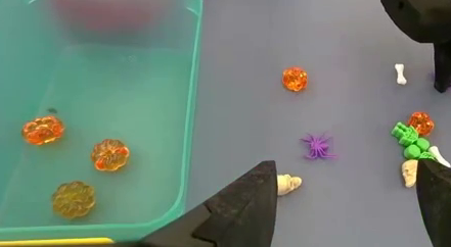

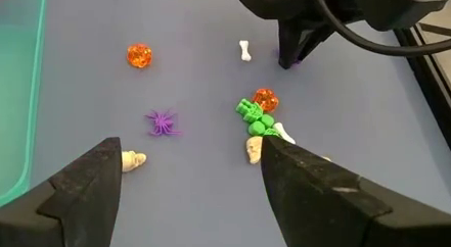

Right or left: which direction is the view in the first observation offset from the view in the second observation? left
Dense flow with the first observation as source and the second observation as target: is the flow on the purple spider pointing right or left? left
